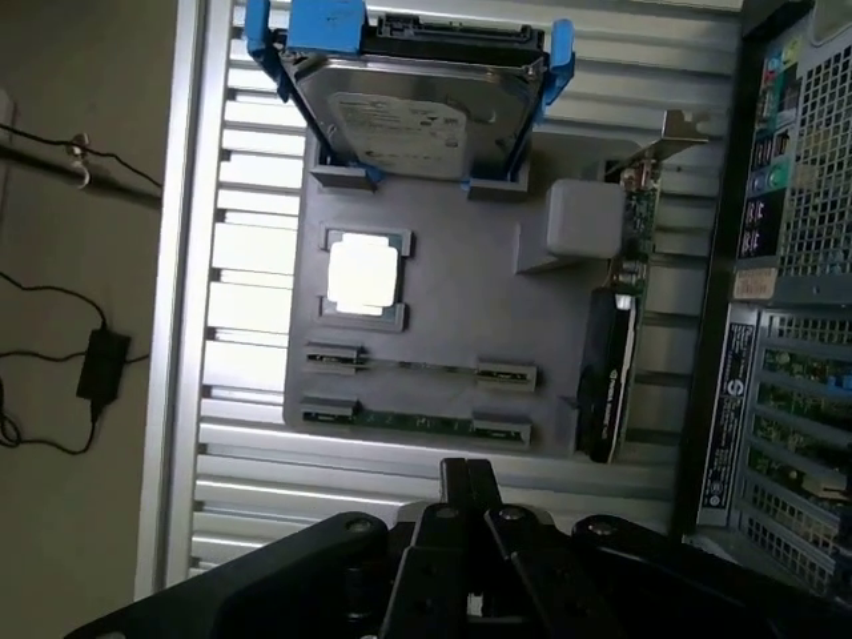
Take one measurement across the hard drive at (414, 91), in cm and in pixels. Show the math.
Actual size ≈ 10.9 cm
Edges: (274, 78), (547, 105)
Size in the image = √((547 - 274)² + (105 - 78)²) = 274 px
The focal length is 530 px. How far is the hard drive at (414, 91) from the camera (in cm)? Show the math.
Depth = focal length · actual size / size in the image = 530 · 10.9 / 274 = 21.1 cm
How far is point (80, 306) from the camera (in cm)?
121.7
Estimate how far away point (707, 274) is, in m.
0.33
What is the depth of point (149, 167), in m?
1.20
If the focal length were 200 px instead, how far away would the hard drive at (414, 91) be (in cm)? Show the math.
Depth = focal length · actual size / size in the image = 200 · 10.9 / 274 = 8.0 cm
